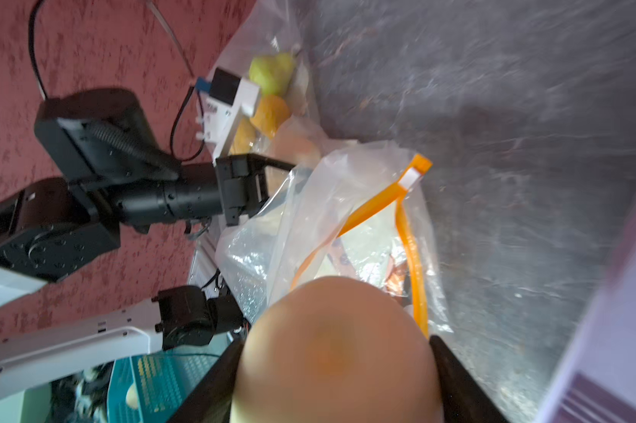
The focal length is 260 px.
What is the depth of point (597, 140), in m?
0.201
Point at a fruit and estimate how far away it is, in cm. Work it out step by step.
Location: (271, 68)
Edge pixels: (249, 74), (292, 74)
Span in pixels = 292 − 249 = 43 px
True span ≈ 7.5 cm
Distance = focal length × true span ÷ span in pixels = 260 × 7.5 ÷ 43 = 45.3 cm
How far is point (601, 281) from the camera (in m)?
0.190
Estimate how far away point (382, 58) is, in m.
0.352
